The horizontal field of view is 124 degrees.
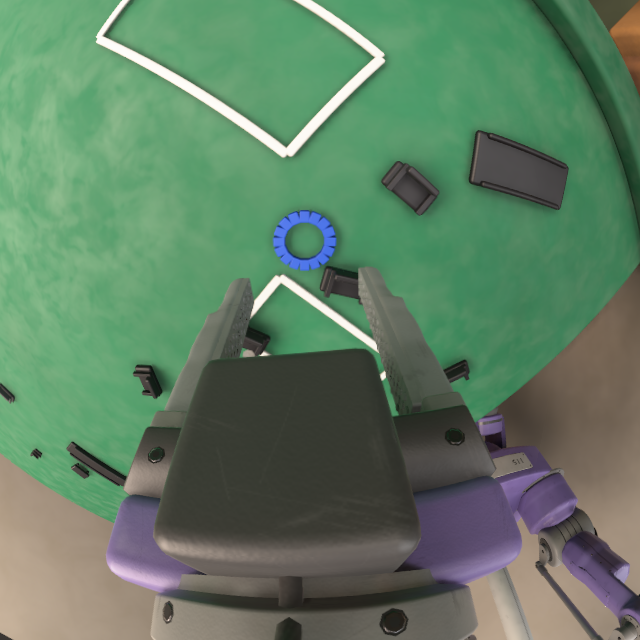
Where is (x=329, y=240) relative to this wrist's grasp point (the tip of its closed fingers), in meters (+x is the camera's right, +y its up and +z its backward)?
(0.016, 0.045, -0.069)

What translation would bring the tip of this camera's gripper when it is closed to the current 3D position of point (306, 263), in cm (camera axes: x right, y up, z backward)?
(-0.3, 2.8, -7.9)

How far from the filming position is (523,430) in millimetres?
914

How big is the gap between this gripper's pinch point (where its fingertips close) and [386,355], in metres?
0.075

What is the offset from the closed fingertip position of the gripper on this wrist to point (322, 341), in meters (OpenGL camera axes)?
(0.011, -0.041, -0.131)

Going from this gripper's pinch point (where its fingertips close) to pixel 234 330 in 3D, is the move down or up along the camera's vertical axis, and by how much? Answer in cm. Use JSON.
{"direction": "down", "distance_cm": 2.4}

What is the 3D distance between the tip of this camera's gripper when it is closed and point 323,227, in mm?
84

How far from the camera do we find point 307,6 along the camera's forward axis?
0.131 meters

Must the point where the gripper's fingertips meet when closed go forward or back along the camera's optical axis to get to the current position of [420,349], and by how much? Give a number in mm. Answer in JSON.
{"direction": "back", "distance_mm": 69}

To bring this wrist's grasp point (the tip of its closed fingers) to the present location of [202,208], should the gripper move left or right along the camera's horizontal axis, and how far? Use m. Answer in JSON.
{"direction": "left", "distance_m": 0.089}

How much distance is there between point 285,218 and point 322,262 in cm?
4.9

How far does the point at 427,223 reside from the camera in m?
0.236

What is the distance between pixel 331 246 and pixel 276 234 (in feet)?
0.154

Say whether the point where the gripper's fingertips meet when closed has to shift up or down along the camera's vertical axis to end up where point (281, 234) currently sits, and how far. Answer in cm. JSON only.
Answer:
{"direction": "up", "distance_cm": 5.0}

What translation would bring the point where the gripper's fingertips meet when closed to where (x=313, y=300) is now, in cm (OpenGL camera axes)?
(0.3, -0.2, -10.0)

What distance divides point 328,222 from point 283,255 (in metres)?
0.047

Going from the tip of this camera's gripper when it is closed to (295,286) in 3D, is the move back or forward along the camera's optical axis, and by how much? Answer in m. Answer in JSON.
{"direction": "forward", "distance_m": 0.092}

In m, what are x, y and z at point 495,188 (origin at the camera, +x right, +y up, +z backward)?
(0.150, 0.113, -0.206)

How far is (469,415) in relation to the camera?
6.0 cm

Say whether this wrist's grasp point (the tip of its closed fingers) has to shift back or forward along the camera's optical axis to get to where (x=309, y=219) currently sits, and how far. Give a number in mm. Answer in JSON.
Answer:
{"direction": "forward", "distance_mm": 59}
